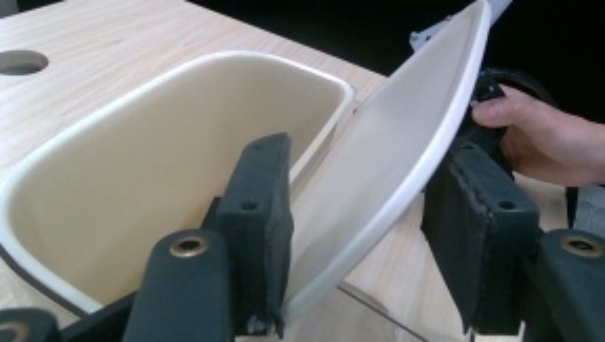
| estimated depth of the point at (211, 36) | 0.55 m. |
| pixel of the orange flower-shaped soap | No orange flower-shaped soap in view. |
| dist the point at (381, 340) to the point at (255, 66) | 0.18 m. |
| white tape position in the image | No white tape visible. |
